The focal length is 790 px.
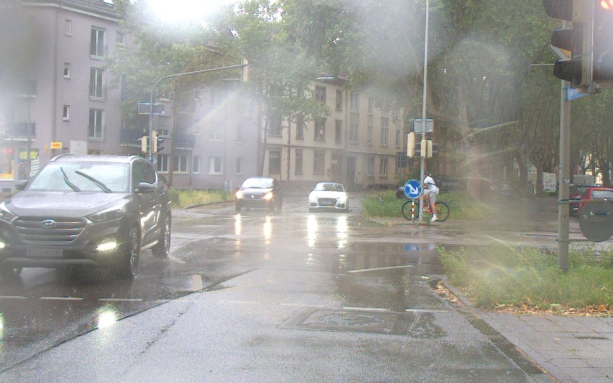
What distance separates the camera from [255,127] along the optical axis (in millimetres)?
72612

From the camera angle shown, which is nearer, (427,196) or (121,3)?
(427,196)

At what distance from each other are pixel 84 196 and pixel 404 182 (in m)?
18.1

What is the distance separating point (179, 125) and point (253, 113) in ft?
29.2

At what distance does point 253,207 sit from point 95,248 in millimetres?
28263

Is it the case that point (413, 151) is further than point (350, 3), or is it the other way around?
point (350, 3)

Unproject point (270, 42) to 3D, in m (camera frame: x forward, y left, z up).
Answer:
(65.34, 2.98, 11.74)

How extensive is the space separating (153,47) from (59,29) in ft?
21.0

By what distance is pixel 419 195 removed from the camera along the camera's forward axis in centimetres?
2760

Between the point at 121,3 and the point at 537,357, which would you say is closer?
the point at 537,357

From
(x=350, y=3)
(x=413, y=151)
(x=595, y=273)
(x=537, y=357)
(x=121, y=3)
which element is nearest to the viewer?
(x=537, y=357)

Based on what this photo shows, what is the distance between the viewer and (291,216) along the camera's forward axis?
101 feet

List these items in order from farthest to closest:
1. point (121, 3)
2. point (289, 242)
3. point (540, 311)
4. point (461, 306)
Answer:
point (121, 3) > point (289, 242) > point (461, 306) > point (540, 311)

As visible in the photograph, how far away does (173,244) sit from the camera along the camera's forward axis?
14199 mm

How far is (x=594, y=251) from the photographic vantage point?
11925 millimetres

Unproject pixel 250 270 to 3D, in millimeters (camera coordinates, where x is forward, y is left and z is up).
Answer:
(12031, 852, -1144)

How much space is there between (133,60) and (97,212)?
50.2 m

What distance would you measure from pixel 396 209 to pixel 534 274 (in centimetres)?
2202

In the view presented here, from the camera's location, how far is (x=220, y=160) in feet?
225

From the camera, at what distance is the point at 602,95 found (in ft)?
23.4

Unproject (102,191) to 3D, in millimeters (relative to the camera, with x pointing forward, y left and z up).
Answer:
(10850, 2779, 5)

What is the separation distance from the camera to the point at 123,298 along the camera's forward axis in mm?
9436

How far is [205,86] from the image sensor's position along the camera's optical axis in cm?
5887
